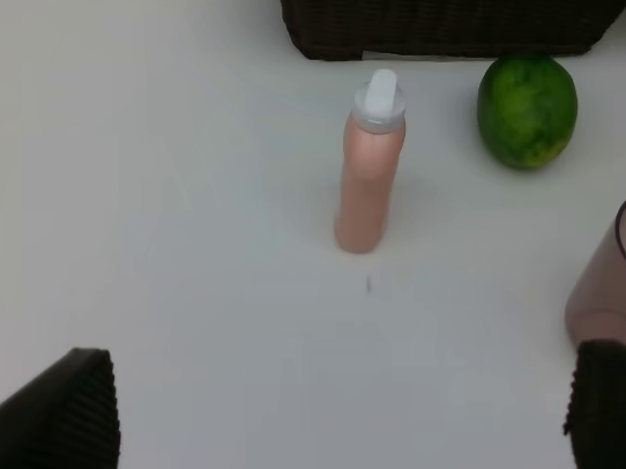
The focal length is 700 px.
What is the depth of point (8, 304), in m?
0.400
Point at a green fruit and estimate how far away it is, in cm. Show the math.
Position in the image: (527, 105)
Edge pixels: (527, 58), (527, 168)
Size in pixels = 168 − 58 = 110 px
Actual size ≈ 7.1 cm
Distance = focal length × actual size / size in pixels = 700 × 7.1 / 110 = 45.2 cm
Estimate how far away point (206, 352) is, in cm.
39.0
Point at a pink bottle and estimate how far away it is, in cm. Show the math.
Position in the image: (375, 125)
Edge pixels: (345, 155), (397, 167)
Size in pixels = √((397 − 345)² + (167 − 155)²) = 53 px
Actual size ≈ 2.9 cm
Distance = focal length × actual size / size in pixels = 700 × 2.9 / 53 = 38.3 cm
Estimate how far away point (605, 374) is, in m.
0.108
